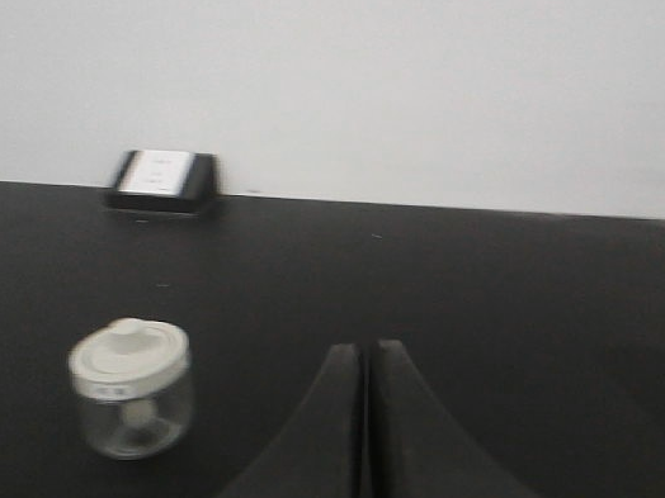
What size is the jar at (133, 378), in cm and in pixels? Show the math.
Actual size ≈ 10.5 cm
Edges: (120, 320), (151, 456)
Size in pixels = sqrt((151 - 120)^2 + (456 - 320)^2) = 139 px
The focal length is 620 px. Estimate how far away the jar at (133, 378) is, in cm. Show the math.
Depth = focal length * actual size / size in pixels = 620 * 10.5 / 139 = 46.8 cm
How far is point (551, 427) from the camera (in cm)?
51.1
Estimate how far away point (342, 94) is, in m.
0.915
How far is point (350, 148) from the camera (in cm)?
94.6
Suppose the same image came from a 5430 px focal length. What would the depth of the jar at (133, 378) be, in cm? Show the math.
Depth = focal length * actual size / size in pixels = 5430 * 10.5 / 139 = 410.2 cm
